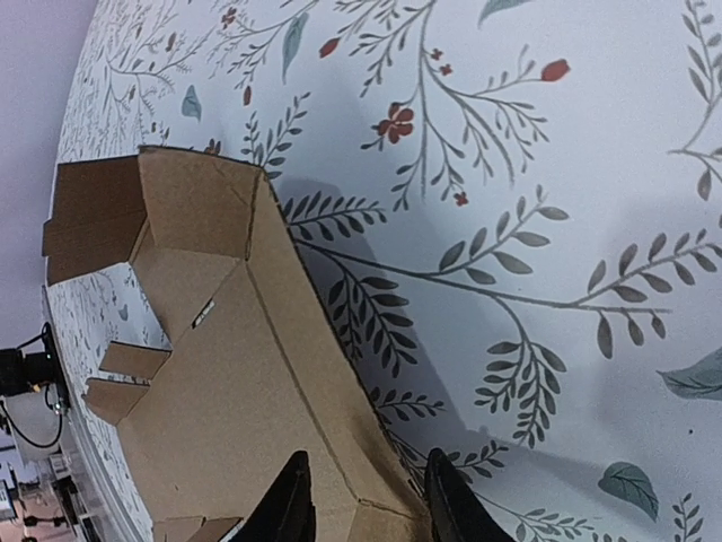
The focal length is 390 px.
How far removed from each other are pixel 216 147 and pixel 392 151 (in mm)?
104

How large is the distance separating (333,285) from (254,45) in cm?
12.2

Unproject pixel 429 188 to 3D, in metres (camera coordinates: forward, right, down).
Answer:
(0.109, 0.019, -0.023)

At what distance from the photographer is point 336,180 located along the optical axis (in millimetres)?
129

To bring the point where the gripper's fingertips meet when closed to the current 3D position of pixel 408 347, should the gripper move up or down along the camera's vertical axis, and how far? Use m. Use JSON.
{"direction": "up", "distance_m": 0.029}

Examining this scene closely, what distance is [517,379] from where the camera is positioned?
0.310 feet

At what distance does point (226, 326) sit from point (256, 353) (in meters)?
0.024

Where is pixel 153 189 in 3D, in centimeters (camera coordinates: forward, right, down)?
(11.3, -6.9, -2.6)

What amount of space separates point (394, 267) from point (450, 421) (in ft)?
0.164

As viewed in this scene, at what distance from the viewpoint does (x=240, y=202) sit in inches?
4.86

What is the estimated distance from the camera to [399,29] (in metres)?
0.111

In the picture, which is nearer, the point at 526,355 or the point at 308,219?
the point at 526,355

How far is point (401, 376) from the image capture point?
0.116 m

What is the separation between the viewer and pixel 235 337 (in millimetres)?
162

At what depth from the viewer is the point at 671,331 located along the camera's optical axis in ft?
0.230

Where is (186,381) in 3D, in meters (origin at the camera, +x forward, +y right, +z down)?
(0.198, -0.101, 0.064)

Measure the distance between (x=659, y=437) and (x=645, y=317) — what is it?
0.104ft

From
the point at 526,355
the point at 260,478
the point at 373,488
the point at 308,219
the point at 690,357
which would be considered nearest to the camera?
the point at 690,357

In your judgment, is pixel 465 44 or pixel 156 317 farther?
pixel 156 317

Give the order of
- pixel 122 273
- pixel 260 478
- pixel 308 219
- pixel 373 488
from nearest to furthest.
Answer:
pixel 373 488 < pixel 308 219 < pixel 260 478 < pixel 122 273

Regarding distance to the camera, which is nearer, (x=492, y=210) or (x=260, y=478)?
(x=492, y=210)

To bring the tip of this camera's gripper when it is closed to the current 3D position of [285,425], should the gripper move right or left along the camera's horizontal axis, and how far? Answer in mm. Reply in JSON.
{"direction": "left", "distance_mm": 32}

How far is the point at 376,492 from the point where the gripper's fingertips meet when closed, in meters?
0.031

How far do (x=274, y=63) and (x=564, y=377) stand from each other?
0.524ft

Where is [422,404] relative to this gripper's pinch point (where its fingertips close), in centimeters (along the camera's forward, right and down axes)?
(1.9, 1.7, -1.1)

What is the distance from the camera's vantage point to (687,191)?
67mm

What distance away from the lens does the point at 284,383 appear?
0.143m
